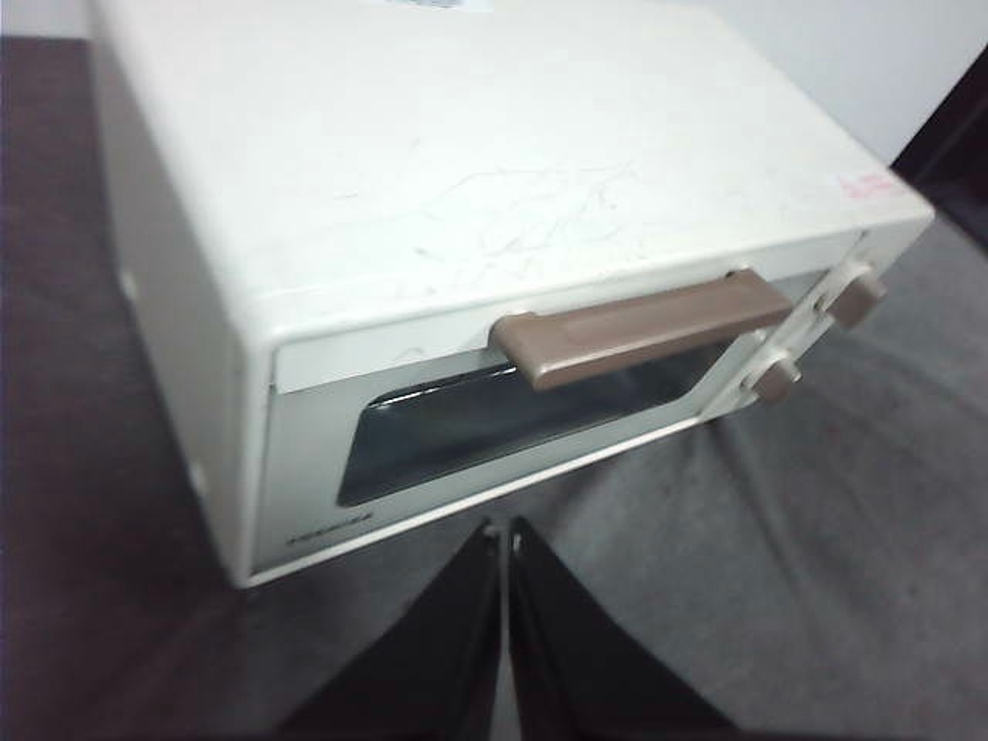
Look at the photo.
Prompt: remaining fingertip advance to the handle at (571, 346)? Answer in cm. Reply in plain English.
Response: Something like 11.2 cm.

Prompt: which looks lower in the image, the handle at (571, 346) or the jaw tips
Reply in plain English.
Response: In the image, the jaw tips appear lower than the handle at (571, 346).

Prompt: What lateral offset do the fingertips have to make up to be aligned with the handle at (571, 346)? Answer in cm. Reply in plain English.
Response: Around 2.3 cm to the right.

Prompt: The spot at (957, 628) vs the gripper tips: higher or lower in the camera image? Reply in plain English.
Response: The spot at (957, 628) is lower in the camera image.

